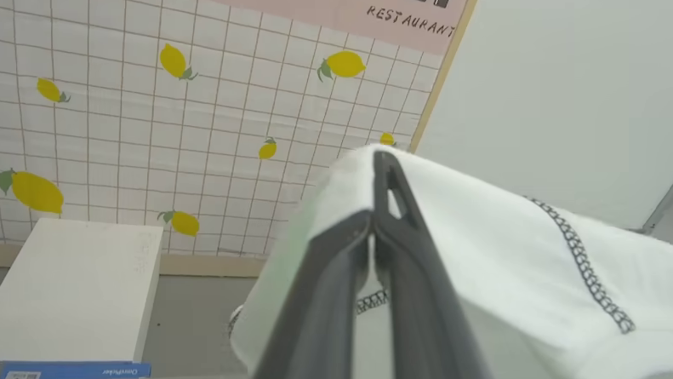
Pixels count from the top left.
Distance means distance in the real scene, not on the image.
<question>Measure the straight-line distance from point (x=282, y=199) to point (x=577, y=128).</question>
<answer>0.858 metres.</answer>
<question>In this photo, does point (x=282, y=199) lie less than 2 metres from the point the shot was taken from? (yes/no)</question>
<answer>Yes.</answer>
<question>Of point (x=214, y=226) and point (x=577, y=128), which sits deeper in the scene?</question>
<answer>Point (x=577, y=128).</answer>
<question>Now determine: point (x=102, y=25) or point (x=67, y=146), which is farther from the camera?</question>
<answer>Point (x=67, y=146).</answer>
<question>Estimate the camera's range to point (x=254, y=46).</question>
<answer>0.663 metres.</answer>
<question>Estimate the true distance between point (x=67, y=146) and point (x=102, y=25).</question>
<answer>0.224 metres.</answer>
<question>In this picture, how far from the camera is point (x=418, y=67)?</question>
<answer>0.740 metres.</answer>
